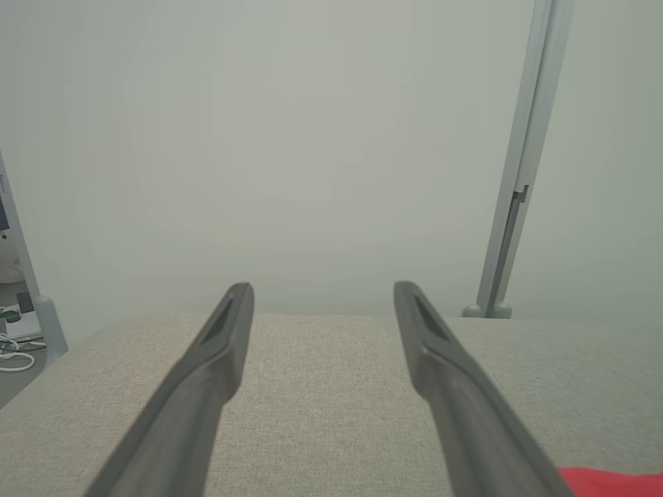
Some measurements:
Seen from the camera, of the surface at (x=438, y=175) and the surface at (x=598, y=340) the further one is the surface at (x=438, y=175).
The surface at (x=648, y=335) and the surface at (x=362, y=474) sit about four hundred forty-four millimetres from each other.
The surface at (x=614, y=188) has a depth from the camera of six hundred ninety-seven millimetres.
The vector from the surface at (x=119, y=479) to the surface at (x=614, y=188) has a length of eight hundred ninety-five millimetres.
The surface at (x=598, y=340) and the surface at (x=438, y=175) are three hundred eighty-nine millimetres apart.
